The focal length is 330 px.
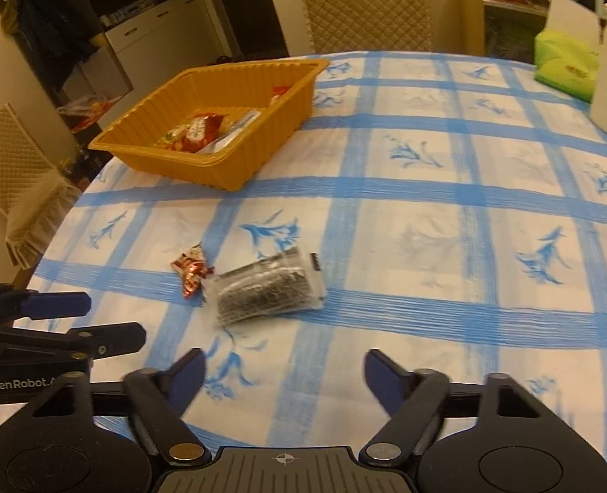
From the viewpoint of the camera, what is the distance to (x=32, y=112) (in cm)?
148.7

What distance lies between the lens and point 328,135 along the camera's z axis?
36.1 cm

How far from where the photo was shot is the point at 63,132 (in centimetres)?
175.0

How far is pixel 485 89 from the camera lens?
38.0 cm

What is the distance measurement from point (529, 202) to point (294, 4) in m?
1.306

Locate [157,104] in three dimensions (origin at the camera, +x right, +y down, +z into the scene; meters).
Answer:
(-0.217, -0.221, 0.444)

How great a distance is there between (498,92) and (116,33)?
2309 millimetres

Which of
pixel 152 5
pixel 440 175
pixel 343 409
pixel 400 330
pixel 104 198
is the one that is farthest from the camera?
pixel 152 5

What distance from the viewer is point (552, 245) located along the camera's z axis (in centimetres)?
21.6

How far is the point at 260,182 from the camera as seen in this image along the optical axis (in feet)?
1.087

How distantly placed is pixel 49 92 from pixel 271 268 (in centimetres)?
234.5

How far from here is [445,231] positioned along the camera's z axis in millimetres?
247

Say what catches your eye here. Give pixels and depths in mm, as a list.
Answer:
- orange plastic basket (267, 142): 325 mm
- red candy wrapper (191, 271): 255 mm
- table (143, 221): 341 mm

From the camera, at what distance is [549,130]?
30.6cm

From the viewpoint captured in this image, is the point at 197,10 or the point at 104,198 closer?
the point at 104,198

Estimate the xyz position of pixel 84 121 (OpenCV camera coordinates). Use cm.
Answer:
(-143.6, -87.1, 178.1)

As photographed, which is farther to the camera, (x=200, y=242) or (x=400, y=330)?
(x=200, y=242)

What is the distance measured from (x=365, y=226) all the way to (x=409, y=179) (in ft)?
0.227
